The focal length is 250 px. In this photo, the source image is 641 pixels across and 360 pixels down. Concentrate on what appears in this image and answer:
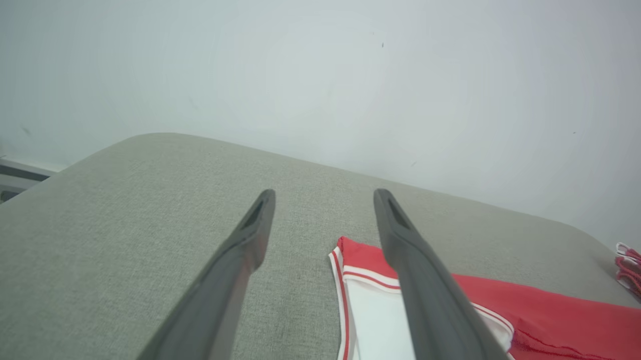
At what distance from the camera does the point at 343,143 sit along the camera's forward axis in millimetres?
645

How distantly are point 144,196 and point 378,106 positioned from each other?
1.699 ft

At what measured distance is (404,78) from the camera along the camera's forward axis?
56.2 cm

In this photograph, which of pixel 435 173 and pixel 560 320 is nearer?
pixel 560 320

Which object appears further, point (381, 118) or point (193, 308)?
point (381, 118)

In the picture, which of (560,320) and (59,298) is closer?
(59,298)

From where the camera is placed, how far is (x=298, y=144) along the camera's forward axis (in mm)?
647

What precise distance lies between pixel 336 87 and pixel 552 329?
555 mm

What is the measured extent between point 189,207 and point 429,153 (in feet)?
1.953

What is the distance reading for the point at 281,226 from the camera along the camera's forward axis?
0.294 metres

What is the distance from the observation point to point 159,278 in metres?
0.213

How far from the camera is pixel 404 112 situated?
23.70 inches

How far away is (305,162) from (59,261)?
35.8 cm

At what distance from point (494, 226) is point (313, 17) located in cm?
55.3

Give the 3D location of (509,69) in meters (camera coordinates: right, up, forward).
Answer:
(0.441, 0.283, 0.544)

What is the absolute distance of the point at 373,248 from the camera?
0.882ft

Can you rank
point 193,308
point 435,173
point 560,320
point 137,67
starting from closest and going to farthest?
1. point 193,308
2. point 560,320
3. point 137,67
4. point 435,173

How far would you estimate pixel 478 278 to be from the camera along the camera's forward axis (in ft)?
0.921

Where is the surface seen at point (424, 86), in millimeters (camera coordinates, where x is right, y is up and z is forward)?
(247, 249, 570)

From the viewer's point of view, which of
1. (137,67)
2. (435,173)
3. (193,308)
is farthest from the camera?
(435,173)

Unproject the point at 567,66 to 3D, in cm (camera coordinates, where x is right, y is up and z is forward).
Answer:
(58.1, 29.3, 53.2)

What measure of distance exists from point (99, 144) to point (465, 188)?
103.9cm

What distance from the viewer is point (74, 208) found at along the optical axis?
256 mm
